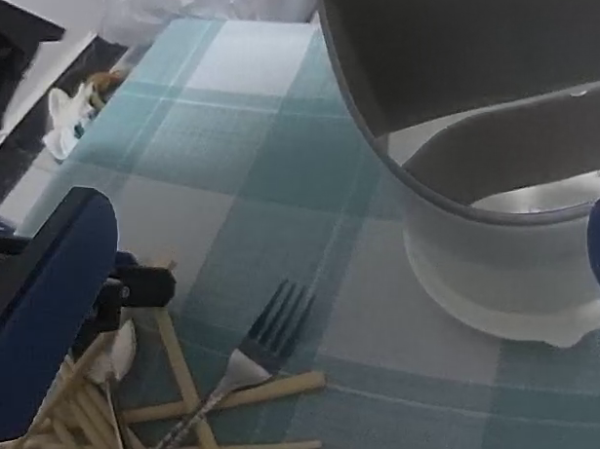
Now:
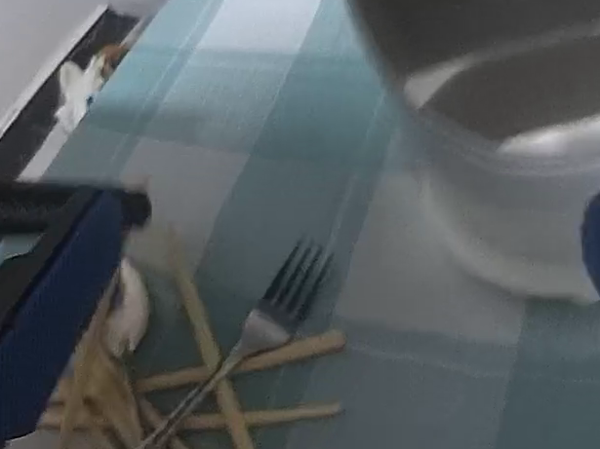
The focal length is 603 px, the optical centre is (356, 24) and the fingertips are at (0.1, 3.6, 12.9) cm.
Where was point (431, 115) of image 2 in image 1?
[413, 171]
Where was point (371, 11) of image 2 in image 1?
[356, 69]
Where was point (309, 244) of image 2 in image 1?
[291, 287]
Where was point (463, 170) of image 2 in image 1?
[443, 222]
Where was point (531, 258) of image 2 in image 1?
[507, 308]
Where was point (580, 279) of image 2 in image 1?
[556, 322]
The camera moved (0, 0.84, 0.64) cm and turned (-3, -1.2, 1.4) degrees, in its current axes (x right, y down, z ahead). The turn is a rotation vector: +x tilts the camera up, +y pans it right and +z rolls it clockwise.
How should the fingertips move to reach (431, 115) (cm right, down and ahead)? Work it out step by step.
In image 1: (413, 171)
Lens distortion: too large to triangulate
Estimated depth ≈ 14.8 cm
Right of the camera = (x - centre x) × depth / focal length = (431 - 356) × 14.8 / 603 = 1.8 cm
Down from the camera = (y - centre y) × depth / focal length = (115 - 24) × 14.8 / 603 = 2.2 cm
Offset = (right, down, depth) - fingertips = (1.8, 2.2, 14.8) - (0.1, 3.6, 12.9) = (1.7, -1.4, 1.9) cm
Would closing now pinch that exact spot? no
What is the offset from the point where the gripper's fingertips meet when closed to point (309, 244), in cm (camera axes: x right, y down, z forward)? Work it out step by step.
In image 1: (291, 287)
Lens distortion: too large to triangulate
Estimated depth ≈ 25.0 cm
Right of the camera ≈ -2.1 cm
Down from the camera ≈ 9.6 cm
Offset = (right, down, depth) - fingertips = (-2.1, 9.6, 25.0) - (0.1, 3.6, 12.9) = (-2.2, 6.0, 12.1) cm
Would closing now pinch that exact spot? no
